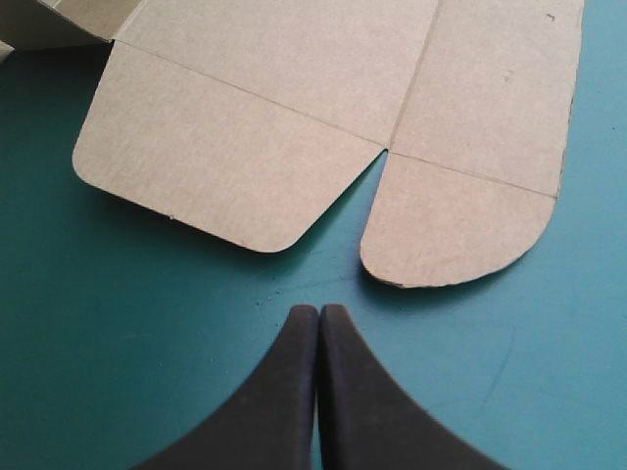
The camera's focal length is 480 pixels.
Compute the depth of the spot at (360, 298) in camera coordinates.
A. 25 centimetres
B. 44 centimetres
C. 14 centimetres
D. 8 centimetres
A.
Which one is more distant from the lens: the spot at (506, 428) or the spot at (597, 124)?
A. the spot at (597, 124)
B. the spot at (506, 428)
A.
The spot at (454, 403) from the spot at (620, 293), distance?
A. 35 centimetres
B. 10 centimetres
C. 66 centimetres
D. 19 centimetres
B.
Can you tell how far the spot at (454, 403) is from the camera?
A. 5 centimetres
B. 22 centimetres
C. 11 centimetres
B.
As seen in the photo, which lies farther from the camera: the spot at (620, 293) or the spot at (359, 113)?
A. the spot at (359, 113)
B. the spot at (620, 293)
A.
Please report the distance between the lens and the spot at (419, 152).
A. 29 centimetres
B. 14 centimetres
C. 6 centimetres
D. 3 centimetres
A.
